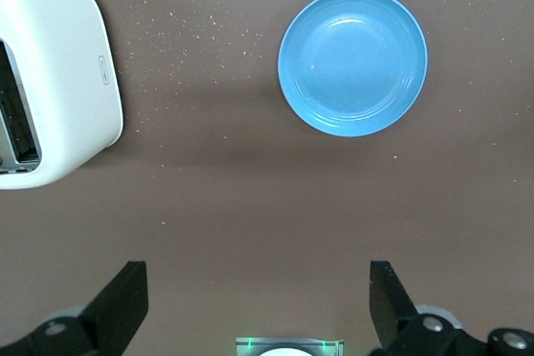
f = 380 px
the blue plate at 353,56 relative offset (hand frame)	Right by 104 mm, then up by 126 mm, then forward by 363 mm.
distance, fingertips to the toaster at 41,62	340 mm.
